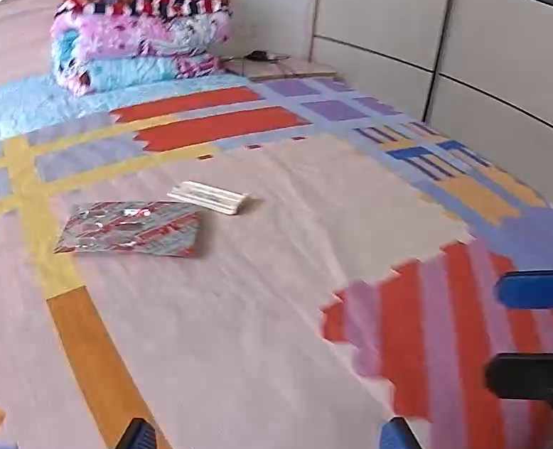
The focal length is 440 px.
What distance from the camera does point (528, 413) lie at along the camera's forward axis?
19.3cm

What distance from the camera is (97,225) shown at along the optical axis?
272mm

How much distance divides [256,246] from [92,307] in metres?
0.110

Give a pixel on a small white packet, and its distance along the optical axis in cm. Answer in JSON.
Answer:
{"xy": [210, 200], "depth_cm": 31.9}

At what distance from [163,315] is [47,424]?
8.5 cm

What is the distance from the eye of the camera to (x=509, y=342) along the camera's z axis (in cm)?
23.6

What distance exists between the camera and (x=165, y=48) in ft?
4.970

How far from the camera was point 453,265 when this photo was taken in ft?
0.960

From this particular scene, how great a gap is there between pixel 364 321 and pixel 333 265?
0.049 m

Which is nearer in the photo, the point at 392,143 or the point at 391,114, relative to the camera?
the point at 392,143

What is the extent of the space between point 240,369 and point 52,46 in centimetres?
182.4

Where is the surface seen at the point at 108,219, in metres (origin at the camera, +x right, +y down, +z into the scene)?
(-0.112, -0.007, 0.279)

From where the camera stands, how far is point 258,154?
0.394 m

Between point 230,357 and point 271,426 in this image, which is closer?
point 271,426

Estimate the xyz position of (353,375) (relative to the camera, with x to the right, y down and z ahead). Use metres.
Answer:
(0.039, 0.074, 0.205)

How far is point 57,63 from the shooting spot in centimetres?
156.8

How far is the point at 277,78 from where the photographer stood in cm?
193.7

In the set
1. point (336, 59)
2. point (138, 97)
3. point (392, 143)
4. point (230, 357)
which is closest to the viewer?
point (230, 357)
